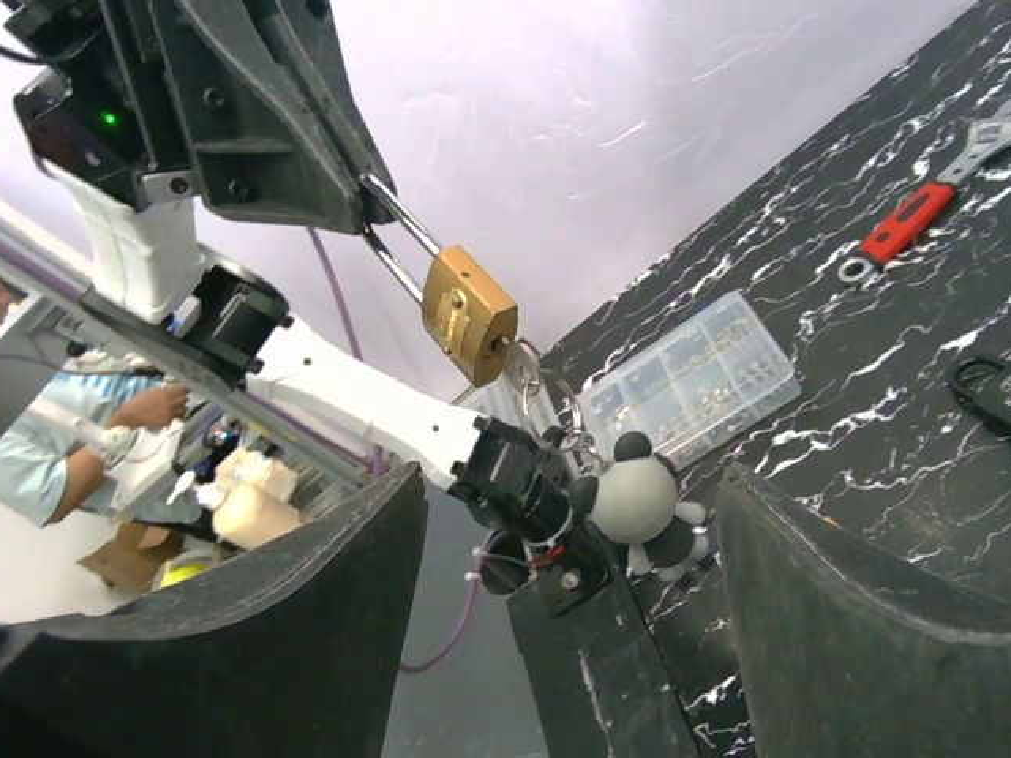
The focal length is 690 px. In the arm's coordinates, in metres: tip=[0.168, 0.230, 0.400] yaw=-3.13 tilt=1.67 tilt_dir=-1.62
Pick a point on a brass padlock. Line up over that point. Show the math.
Brass padlock: pixel (468, 308)
Where the gripper would land: below the image
Gap right in the image: about -0.016 m
Gap up in the image: about 0.047 m
Image right, in the arm's axes = (cos(yaw), sin(yaw)) = (cos(-3.13), sin(-3.13)) = (-1.000, -0.012)
Image up, in the arm's axes = (-sin(yaw), cos(yaw)) = (0.012, -1.000)
Move = gap right * image right + gap up * image up = -0.016 * (-1.000, -0.012) + 0.047 * (0.012, -1.000) = (0.017, -0.047) m
Goal = tip + move = (0.168, 0.230) + (0.017, -0.047) = (0.185, 0.183) m
Distance to move = sqrt(0.017^2 + (-0.047)^2) = 0.050 m
Lined up to begin with (within 0.02 m)? 0.050 >= 0.02, so no
